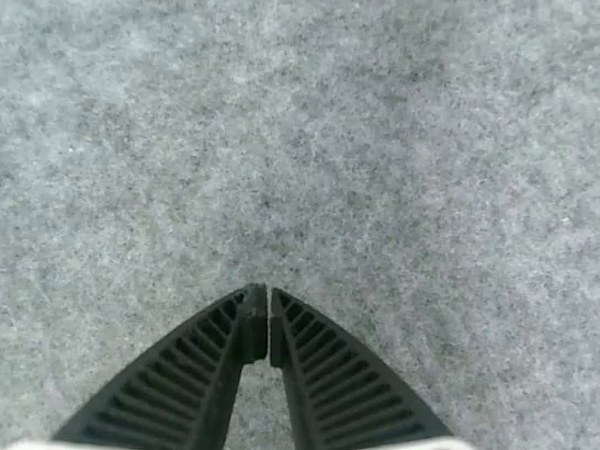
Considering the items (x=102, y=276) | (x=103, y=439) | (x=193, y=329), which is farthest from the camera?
(x=102, y=276)

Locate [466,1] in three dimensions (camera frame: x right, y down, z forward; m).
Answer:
(0.049, -0.066, 0.146)

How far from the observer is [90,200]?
0.462 feet

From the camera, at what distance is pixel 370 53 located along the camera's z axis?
145 mm

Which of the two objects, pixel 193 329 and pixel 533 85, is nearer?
pixel 193 329

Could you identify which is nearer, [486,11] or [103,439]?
[103,439]

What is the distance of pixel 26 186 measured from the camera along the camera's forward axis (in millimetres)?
141

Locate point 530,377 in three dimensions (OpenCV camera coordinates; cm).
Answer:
(6.3, 4.2, 13.6)

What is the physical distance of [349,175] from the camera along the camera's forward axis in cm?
14.1

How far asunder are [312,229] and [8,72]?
0.100 metres

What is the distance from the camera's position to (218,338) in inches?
4.31

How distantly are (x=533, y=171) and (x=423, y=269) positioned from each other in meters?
0.042

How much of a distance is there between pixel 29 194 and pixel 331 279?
3.51 inches

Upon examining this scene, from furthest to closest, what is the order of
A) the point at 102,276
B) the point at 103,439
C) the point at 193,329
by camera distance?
the point at 102,276
the point at 193,329
the point at 103,439

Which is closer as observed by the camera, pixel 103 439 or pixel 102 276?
pixel 103 439

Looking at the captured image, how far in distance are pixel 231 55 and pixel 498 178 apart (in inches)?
3.35

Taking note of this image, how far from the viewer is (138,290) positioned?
139mm

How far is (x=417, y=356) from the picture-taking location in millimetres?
137

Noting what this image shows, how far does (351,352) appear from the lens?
0.103 metres

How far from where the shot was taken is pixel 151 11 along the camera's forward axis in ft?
0.479

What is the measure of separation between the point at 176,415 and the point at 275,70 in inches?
3.89

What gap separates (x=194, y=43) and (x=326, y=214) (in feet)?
0.209

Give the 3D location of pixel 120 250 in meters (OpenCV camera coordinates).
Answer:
(-0.051, 0.007, 0.140)
